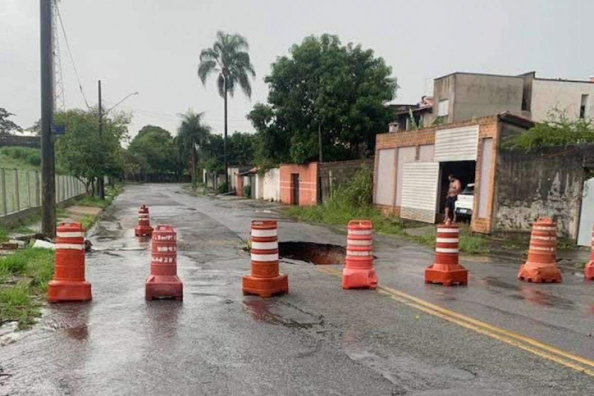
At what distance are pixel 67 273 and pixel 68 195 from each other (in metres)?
27.2

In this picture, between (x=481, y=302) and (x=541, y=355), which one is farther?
(x=481, y=302)

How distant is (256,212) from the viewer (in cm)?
3027

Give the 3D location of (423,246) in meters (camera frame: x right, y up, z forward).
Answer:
(3.75, -1.45, 15.81)

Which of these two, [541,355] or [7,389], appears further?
[541,355]

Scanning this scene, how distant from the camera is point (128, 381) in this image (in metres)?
4.61

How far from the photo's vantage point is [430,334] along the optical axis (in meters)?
6.08

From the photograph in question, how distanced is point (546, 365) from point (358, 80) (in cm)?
2995

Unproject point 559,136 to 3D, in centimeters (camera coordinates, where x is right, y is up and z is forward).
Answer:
(775, 180, 1572)

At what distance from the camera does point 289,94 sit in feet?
111

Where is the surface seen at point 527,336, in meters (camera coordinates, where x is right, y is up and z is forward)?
(2.61, -1.57, 6.02)

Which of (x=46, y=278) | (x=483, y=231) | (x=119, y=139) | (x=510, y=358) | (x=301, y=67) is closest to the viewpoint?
(x=510, y=358)

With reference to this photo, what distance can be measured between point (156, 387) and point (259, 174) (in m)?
41.2

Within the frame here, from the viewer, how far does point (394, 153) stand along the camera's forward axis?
78.1ft

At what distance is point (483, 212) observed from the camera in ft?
57.4

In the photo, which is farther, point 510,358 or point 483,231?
point 483,231

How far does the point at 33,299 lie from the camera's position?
304 inches

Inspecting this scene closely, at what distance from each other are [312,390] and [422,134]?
60.3ft

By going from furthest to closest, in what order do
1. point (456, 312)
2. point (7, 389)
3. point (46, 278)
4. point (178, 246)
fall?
point (178, 246), point (46, 278), point (456, 312), point (7, 389)

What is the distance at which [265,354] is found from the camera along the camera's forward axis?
5.35 meters

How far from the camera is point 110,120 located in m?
41.1

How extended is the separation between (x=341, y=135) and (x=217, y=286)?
84.9ft

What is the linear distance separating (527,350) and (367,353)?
1669 mm
